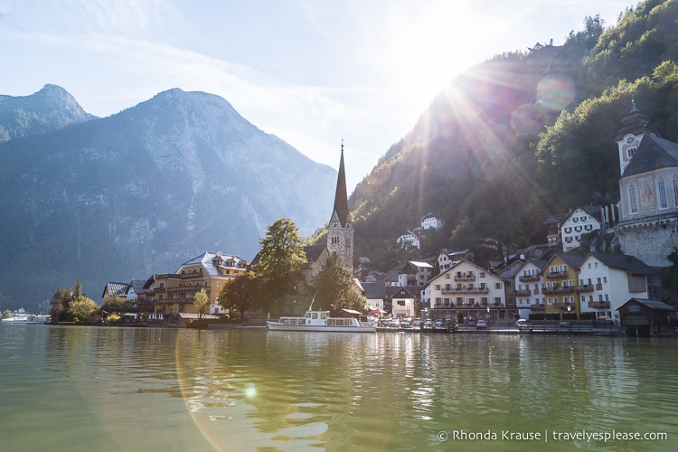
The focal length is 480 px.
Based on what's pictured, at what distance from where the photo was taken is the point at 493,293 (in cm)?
7900

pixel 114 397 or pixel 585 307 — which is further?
pixel 585 307

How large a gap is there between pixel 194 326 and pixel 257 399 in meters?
59.3

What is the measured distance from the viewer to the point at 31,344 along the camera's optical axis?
2922 centimetres

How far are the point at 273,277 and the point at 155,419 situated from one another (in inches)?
2378

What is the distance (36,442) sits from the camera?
23.3 feet

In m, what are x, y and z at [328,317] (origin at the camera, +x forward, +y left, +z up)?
(63.72, 1.39, -12.25)

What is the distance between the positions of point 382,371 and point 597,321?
49964 millimetres

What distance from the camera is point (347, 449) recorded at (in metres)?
7.02

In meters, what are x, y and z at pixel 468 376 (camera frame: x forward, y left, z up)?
(15.72, -4.27, -4.96)

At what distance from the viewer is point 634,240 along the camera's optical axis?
66312 mm

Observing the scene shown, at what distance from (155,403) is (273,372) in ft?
20.9

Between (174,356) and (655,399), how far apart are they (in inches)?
731

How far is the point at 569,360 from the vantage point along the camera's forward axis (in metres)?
22.8

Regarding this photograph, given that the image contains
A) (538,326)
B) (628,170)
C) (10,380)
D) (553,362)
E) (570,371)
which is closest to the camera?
(10,380)

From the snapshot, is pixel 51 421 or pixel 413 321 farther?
pixel 413 321

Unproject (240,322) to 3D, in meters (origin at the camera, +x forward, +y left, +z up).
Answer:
(70.25, 14.57, -14.17)

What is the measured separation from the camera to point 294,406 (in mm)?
10234

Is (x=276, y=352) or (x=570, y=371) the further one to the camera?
(x=276, y=352)

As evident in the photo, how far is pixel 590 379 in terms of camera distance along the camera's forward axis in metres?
15.6

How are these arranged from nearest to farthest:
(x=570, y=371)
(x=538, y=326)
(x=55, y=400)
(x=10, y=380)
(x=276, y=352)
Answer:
(x=55, y=400) → (x=10, y=380) → (x=570, y=371) → (x=276, y=352) → (x=538, y=326)

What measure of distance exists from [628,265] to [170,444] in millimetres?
67753

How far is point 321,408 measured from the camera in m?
10.1
